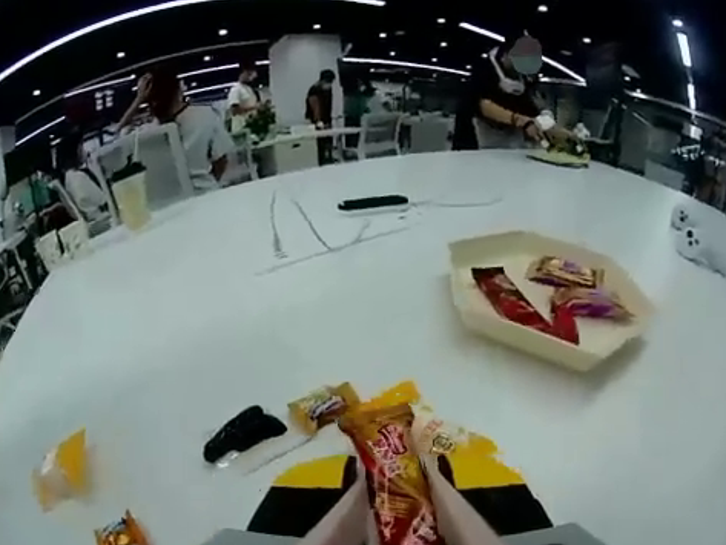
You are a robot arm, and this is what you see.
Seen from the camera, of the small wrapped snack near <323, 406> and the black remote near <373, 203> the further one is the black remote.
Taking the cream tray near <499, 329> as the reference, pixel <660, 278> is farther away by 9.0 centimeters.
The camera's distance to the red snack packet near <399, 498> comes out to 9.7 centimeters.
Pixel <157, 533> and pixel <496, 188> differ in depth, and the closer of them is pixel <157, 533>.
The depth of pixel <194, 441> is 16.8 centimeters.
